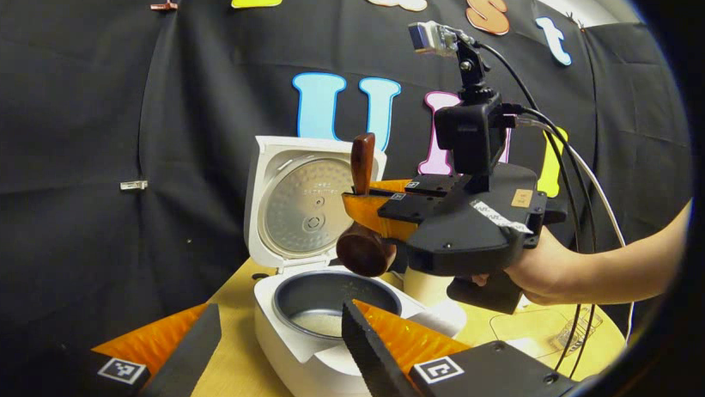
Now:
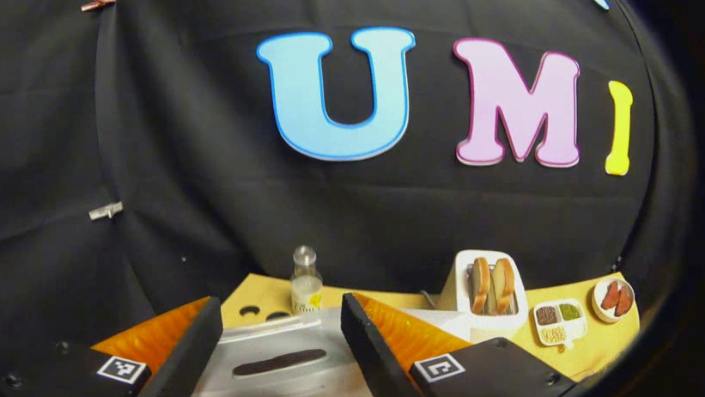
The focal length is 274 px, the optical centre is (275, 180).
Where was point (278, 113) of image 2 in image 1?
[300, 130]
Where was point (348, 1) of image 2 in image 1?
[362, 54]
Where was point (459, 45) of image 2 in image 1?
[429, 96]
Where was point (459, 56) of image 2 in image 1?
[428, 103]
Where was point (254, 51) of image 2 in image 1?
[291, 80]
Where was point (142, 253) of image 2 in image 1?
[152, 228]
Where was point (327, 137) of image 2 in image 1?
hidden
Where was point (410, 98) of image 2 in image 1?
[391, 131]
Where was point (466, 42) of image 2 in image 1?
[434, 94]
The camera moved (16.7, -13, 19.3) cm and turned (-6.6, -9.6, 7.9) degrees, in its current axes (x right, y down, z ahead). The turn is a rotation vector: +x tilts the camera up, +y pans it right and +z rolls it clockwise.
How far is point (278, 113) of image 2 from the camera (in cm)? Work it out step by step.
Same point in image 1: (300, 130)
Lens distortion: too large to triangulate
Depth ≈ 56.9 cm
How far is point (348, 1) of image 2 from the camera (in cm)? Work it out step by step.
Same point in image 1: (362, 54)
Lens distortion: too large to triangulate
Depth ≈ 44.6 cm
